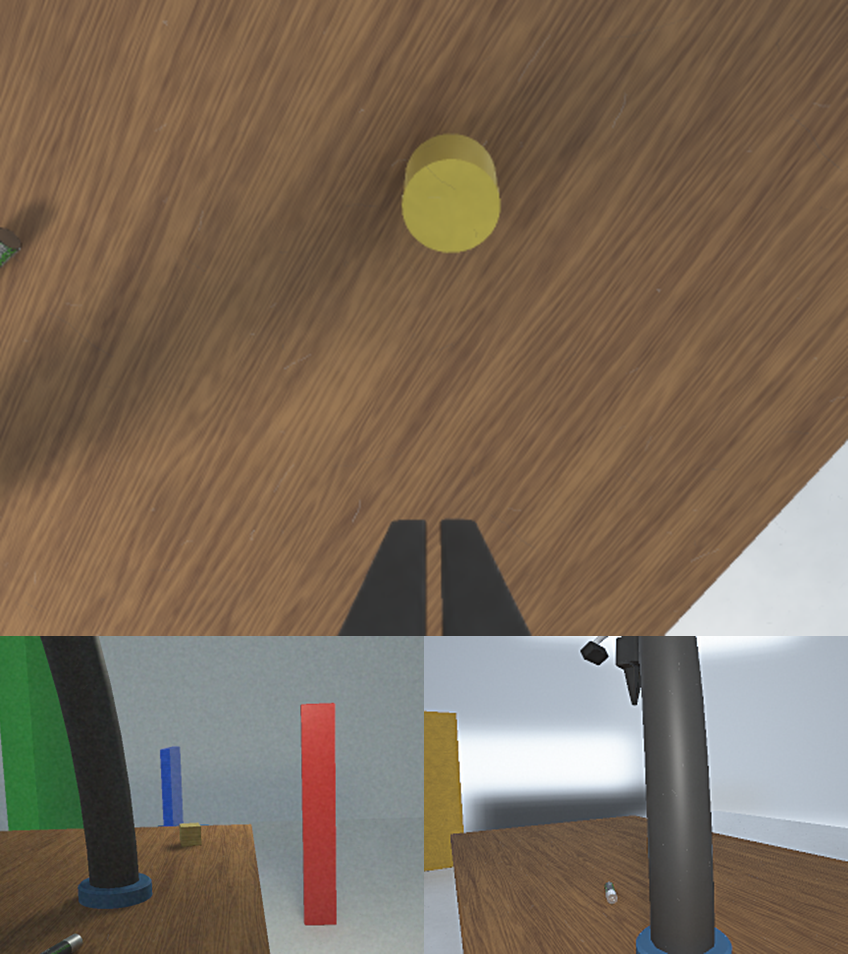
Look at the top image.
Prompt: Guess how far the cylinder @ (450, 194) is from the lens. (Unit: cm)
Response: Around 40.7 centimetres

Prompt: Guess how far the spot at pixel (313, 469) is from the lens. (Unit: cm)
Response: Around 52.5 centimetres

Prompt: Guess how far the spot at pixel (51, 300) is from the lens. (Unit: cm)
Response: Around 47.9 centimetres

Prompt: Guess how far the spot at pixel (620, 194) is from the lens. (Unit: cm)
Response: Around 44.8 centimetres

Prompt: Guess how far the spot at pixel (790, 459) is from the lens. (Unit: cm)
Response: Around 51.6 centimetres

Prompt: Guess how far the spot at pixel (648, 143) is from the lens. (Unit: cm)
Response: Around 43.7 centimetres

